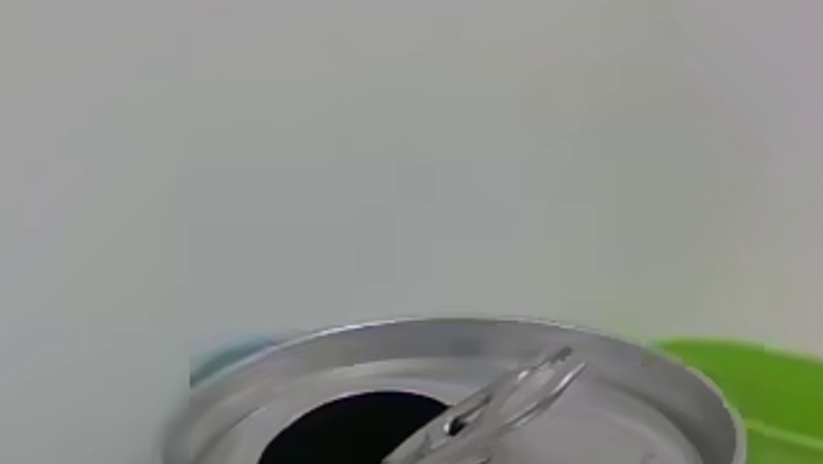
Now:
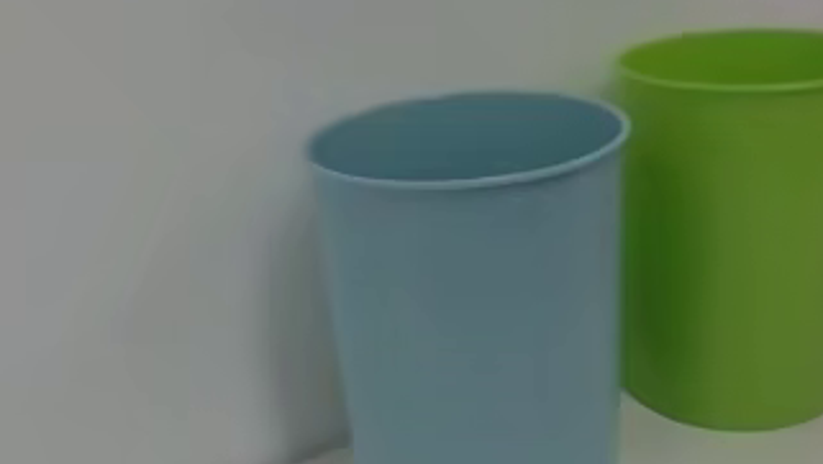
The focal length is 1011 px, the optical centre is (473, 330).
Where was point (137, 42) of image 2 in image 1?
[13, 175]
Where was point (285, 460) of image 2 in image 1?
out of view
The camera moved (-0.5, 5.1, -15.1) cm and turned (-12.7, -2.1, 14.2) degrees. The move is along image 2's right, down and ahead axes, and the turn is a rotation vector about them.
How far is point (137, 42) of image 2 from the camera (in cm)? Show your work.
Match in image 1: (13, 175)
Lens distortion: small
Without the rotation = (13, 175) rotated by (12.7, 2.1, -14.2) degrees = (-16, 61)
Parallax in x = -16 − 137 = -153 px
Pixels from centre = -16 − 473 = -489 px
Depth = (focal length × move right − pixels from centre × move ahead) ÷ parallax = (1011 × (-0.5) − (-489) × (-15.1)) ÷ (-153) = (-505.5 − 7383.9) ÷ (-153) = -7889.4 ÷ (-153) = 51.6 cm
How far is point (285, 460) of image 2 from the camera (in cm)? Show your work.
Match in image 1: out of view, so can't triangulate
Estimated depth ≈ 64.9 cm
